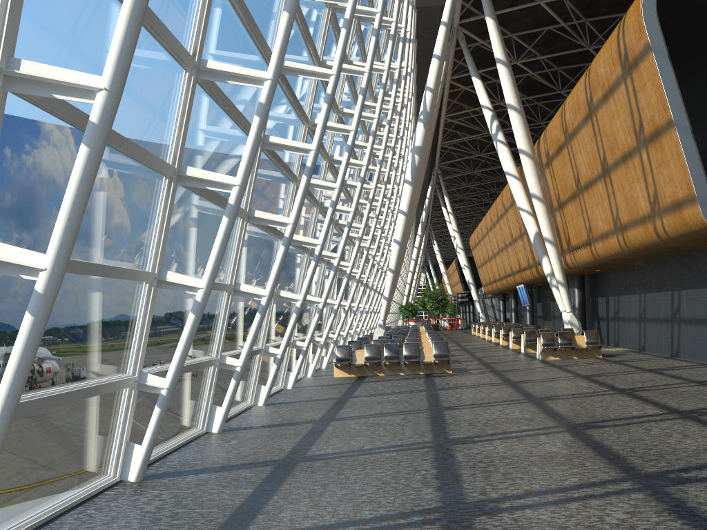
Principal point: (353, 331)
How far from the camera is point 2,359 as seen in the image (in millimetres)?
4379

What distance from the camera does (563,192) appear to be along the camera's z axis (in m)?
21.2

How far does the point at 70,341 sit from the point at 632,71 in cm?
1323

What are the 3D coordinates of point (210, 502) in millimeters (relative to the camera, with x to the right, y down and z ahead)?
(-1319, 1583, 5631)

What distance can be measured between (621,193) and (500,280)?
82.8ft

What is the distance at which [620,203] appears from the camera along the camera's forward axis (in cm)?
1640

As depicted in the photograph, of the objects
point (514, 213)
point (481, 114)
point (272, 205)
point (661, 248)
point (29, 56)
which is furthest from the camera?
point (481, 114)

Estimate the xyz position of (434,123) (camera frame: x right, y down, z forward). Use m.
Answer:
(3.57, -9.13, 26.81)

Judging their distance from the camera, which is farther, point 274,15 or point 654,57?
point 654,57

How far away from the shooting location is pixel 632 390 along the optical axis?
38.0 ft

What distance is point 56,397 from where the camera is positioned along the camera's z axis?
5036 mm

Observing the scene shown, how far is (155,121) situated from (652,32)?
1108 centimetres

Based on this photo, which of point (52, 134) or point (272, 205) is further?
point (272, 205)

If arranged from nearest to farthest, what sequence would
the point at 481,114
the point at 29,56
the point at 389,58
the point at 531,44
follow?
the point at 29,56 → the point at 389,58 → the point at 531,44 → the point at 481,114

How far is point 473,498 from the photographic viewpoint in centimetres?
537

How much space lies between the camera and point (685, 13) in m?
13.9

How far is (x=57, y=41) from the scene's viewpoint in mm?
4255

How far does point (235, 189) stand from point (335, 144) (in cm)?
949

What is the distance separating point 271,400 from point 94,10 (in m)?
8.87

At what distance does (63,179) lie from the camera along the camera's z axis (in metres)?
4.64

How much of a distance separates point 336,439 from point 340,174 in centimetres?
554

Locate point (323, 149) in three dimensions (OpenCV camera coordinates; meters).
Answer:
(-0.66, -4.02, 13.45)

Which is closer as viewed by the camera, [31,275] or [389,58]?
[31,275]
